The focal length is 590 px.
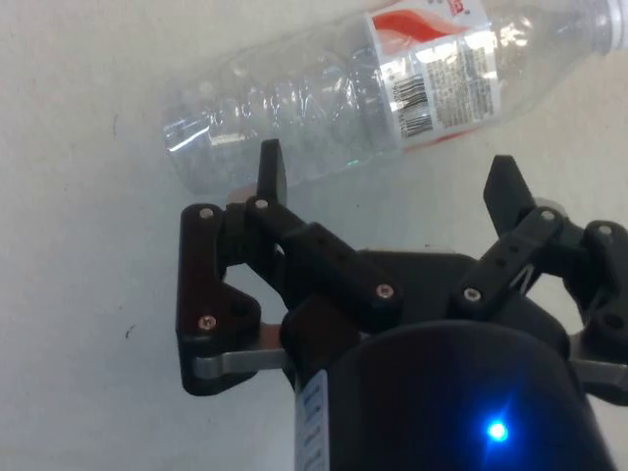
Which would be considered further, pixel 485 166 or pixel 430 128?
pixel 485 166

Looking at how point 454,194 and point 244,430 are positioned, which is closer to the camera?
point 454,194

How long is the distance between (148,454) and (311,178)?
37.0cm

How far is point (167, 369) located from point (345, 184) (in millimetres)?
219

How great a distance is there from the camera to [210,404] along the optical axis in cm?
50.3

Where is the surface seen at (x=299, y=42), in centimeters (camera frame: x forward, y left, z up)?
(30.5, 0.8, 10.4)

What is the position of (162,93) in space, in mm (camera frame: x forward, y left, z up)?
(320, 82, 81)

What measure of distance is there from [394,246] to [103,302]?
20.7 cm

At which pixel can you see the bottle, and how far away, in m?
(372, 93), 0.263 m

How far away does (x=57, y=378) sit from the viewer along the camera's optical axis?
0.472 meters

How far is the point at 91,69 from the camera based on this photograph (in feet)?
1.017

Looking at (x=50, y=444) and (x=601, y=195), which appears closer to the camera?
(x=601, y=195)

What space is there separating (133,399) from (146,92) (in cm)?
27.9

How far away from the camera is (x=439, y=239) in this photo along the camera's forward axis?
0.395 meters

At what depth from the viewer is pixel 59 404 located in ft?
1.622

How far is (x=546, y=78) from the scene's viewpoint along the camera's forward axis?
0.888 feet

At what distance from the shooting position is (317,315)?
14.1cm

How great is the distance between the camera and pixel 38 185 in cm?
35.5
